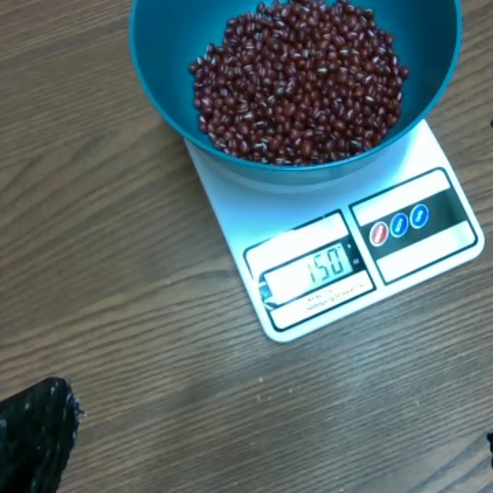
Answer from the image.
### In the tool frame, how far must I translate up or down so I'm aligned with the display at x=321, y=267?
down 6.2 cm

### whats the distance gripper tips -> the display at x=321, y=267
18.6 cm

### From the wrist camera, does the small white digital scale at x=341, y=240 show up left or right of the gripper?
right

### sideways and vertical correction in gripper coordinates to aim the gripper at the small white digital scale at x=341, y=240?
right 3.0 cm; down 4.7 cm

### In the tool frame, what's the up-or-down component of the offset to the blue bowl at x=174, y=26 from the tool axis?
up 7.5 cm

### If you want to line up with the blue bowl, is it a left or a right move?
left

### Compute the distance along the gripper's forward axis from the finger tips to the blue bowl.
21.8 cm

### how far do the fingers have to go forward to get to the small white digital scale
18.4 cm

